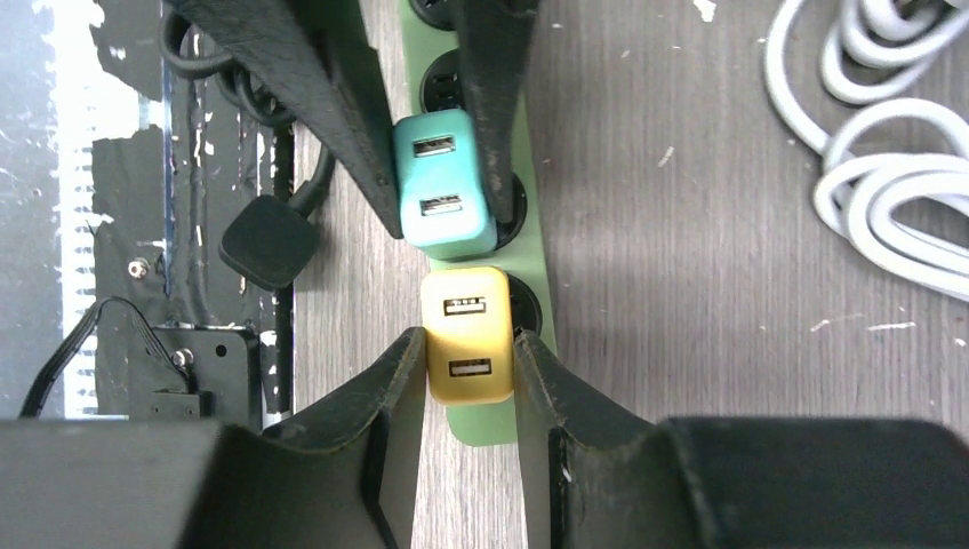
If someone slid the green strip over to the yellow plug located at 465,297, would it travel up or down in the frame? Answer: Up
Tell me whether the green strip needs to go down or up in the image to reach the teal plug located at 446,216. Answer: Up
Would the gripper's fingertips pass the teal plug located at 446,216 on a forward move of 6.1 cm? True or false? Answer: True
